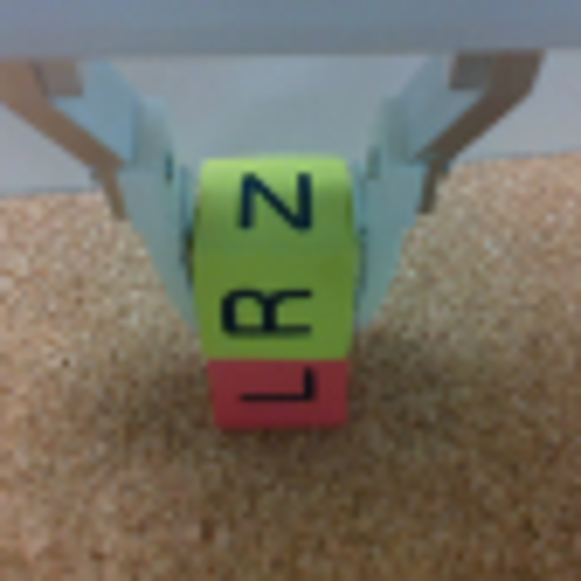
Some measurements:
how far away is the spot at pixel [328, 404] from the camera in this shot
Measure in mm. 186 mm or so.
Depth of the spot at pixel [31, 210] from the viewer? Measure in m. Looks like 0.260 m.
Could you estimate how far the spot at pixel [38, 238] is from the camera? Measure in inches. 9.8 in from the camera.
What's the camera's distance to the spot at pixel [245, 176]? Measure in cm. Estimated at 18.5 cm.
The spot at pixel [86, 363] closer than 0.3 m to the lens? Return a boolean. true
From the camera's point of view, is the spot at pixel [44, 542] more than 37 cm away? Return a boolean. false
